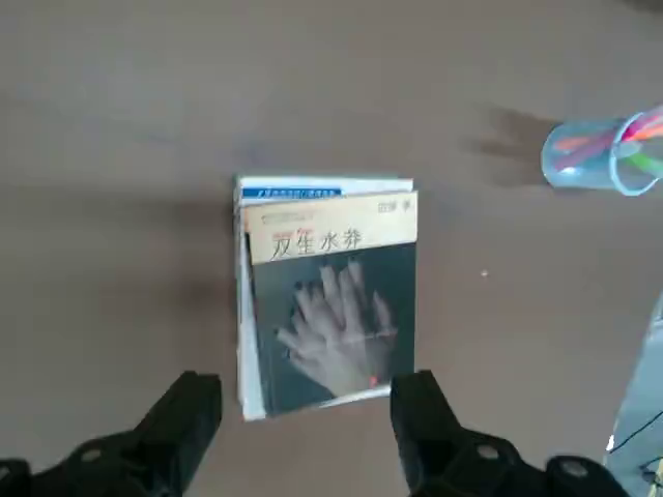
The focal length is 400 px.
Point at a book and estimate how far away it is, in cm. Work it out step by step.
Location: (335, 259)
Edges: (255, 310), (415, 296)
Size in pixels = sqrt((415 - 255)**2 + (310 - 296)**2) = 161 px
Real size ~ 16.5 cm
Distance from the camera = focal length * real size / size in pixels = 400 * 16.5 / 161 = 41.0 cm
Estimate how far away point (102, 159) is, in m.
0.34
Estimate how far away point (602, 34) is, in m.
0.50
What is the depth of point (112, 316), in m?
0.37
